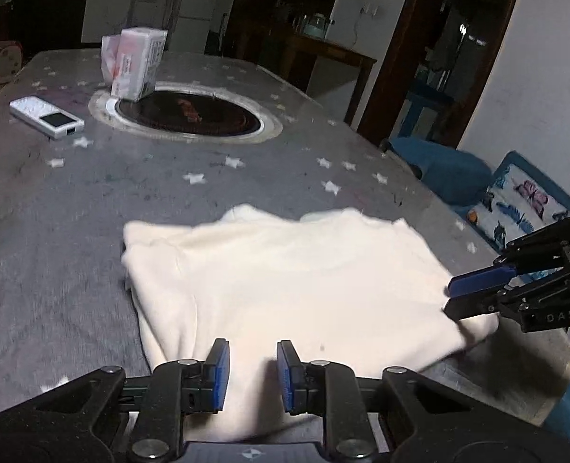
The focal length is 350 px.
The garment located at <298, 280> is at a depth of 9 in.
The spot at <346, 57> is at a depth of 92 in.
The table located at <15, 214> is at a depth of 9 in.
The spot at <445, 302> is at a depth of 11 in.
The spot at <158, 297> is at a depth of 7 in.
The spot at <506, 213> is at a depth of 55 in.
